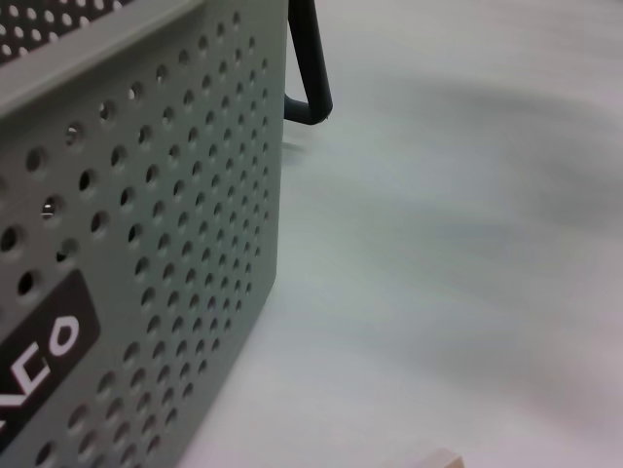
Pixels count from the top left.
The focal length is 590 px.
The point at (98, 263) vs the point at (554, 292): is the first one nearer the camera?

Yes.

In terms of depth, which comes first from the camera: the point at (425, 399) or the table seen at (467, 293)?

The point at (425, 399).

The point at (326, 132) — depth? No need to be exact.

0.41 m.

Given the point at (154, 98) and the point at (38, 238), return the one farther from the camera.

The point at (154, 98).

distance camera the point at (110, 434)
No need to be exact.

0.15 m.

